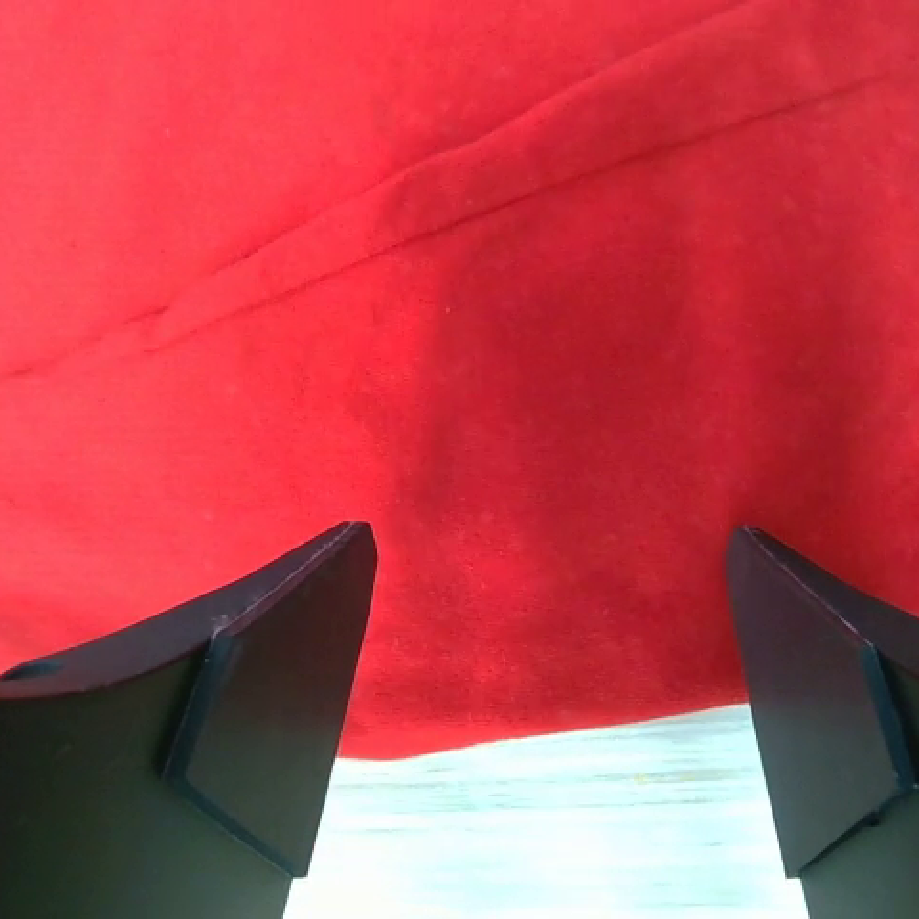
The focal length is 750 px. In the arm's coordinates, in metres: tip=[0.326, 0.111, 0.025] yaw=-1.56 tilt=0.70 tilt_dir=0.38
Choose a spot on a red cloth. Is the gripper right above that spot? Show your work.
Red cloth: at (560, 291)
Going straight down, the gripper lands at: (565, 528)
Gap right in the picture ≈ 0.000 m
Gap up in the picture ≈ 0.050 m
Picture right, in the arm's axes = (cos(yaw), sin(yaw)) = (cos(-1.56), sin(-1.56)) = (0.011, -1.000)
Picture up, in the arm's axes = (-sin(yaw), cos(yaw)) = (1.000, 0.011)
Move = gap right × picture right + gap up × picture up = 0.000 × (0.011, -1.000) + 0.050 × (1.000, 0.011) = (0.050, 0.001) m
New position = tip + move = (0.326, 0.111) + (0.050, 0.001) = (0.376, 0.112) m
Length of the move = √(0.050² + 0.001²) = 0.050 m
Lined up (within 0.02 m)? 0.050 ≥ 0.02, so no
